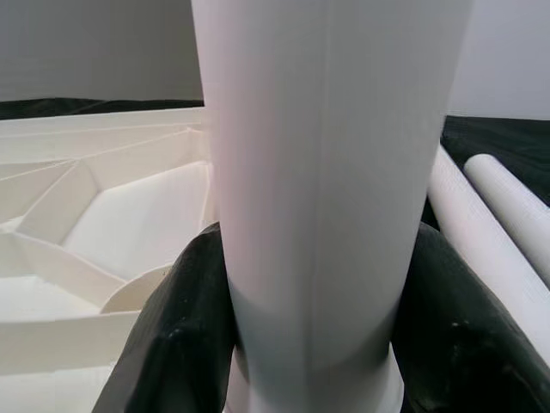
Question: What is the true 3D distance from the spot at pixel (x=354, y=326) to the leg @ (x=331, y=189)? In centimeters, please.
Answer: around 2.6 cm

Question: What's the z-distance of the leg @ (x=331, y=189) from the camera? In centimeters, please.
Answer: around 5.2 cm

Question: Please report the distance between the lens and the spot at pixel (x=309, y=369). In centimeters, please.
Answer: around 6.6 cm

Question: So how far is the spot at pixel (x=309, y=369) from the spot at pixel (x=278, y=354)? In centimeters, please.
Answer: around 0.7 cm

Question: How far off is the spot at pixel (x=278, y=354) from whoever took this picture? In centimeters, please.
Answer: around 6.6 cm

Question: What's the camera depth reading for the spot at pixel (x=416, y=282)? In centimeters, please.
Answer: around 6.3 cm

